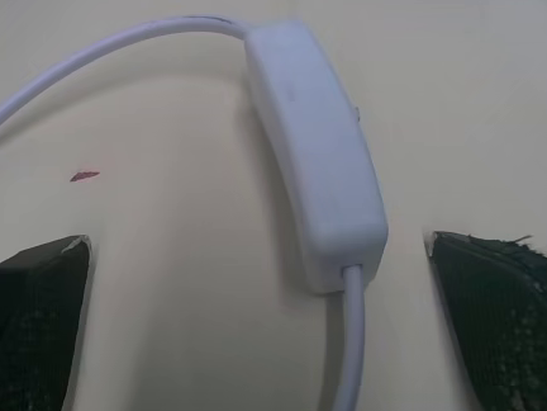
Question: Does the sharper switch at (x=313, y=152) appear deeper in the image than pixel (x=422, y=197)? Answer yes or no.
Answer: No

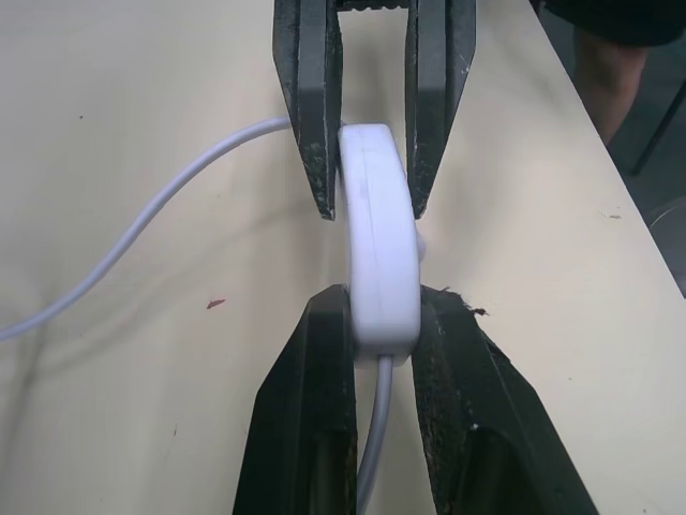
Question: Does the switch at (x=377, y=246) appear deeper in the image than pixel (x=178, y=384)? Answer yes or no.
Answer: No

